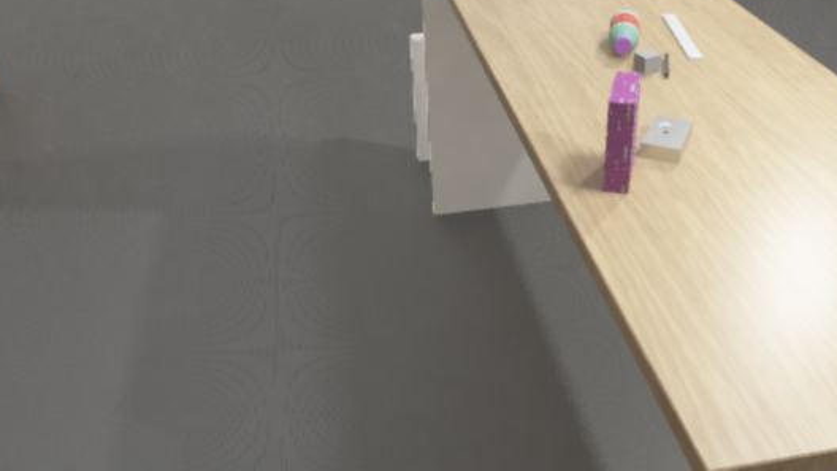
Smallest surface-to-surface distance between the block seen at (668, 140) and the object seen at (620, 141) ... 0.010 meters
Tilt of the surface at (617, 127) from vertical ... 0°
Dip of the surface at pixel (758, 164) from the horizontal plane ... 0°
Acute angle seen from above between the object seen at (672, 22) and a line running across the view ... 89°
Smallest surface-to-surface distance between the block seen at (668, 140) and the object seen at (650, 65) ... 0.198 meters
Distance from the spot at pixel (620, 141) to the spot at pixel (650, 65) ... 0.408 meters
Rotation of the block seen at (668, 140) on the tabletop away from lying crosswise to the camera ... 64°
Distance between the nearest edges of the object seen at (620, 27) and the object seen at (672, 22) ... 0.070 meters
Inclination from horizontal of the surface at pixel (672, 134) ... 3°
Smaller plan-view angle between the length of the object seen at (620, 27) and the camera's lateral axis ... 77°
